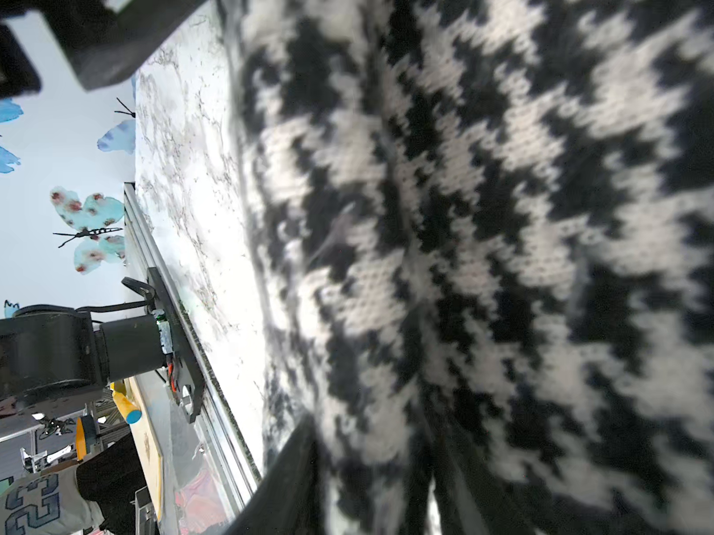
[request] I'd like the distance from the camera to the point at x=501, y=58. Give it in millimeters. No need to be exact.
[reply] It's roughly 72 mm from the lens.
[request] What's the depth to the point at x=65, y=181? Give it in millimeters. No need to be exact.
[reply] Roughly 487 mm from the viewpoint.
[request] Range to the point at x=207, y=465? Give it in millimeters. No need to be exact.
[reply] The depth is 347 mm.
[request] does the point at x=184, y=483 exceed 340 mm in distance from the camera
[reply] Yes.
